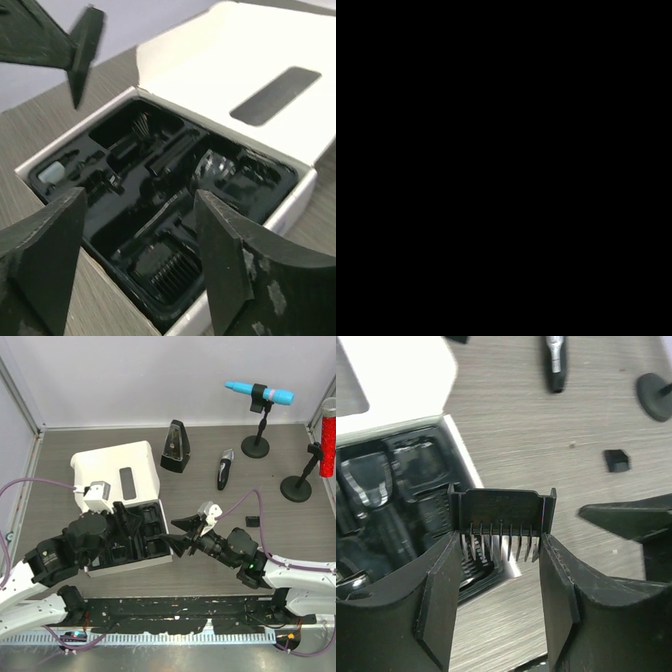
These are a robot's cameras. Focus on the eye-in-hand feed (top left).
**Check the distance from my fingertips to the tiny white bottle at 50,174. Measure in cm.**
It measures 26.3 centimeters.

